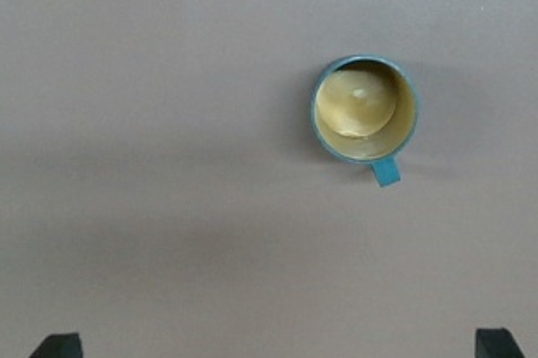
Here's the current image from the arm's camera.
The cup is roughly 9 cm across.
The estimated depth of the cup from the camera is 59 cm.
